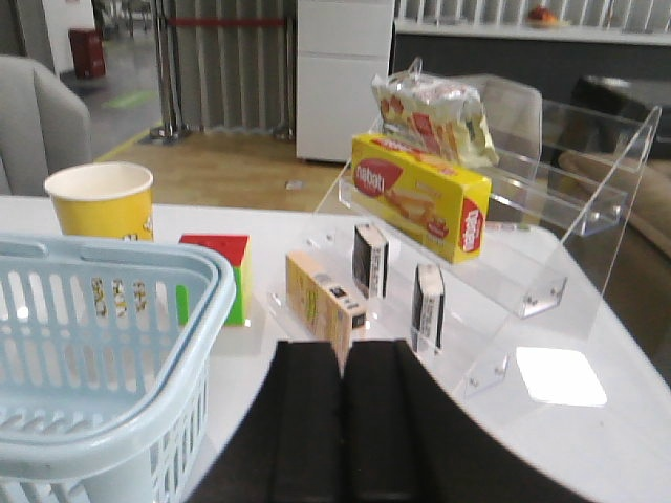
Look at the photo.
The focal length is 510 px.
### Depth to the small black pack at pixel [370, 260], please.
About 22.0 inches.

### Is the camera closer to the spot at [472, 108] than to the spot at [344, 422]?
Nope.

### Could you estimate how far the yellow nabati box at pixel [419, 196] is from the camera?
About 21.2 inches.

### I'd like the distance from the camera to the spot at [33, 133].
About 64.8 inches.

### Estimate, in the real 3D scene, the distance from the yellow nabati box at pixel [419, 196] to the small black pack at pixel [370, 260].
About 3.4 inches.

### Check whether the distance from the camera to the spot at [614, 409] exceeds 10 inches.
Yep.

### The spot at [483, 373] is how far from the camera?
About 18.3 inches.

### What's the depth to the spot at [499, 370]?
About 18.6 inches.

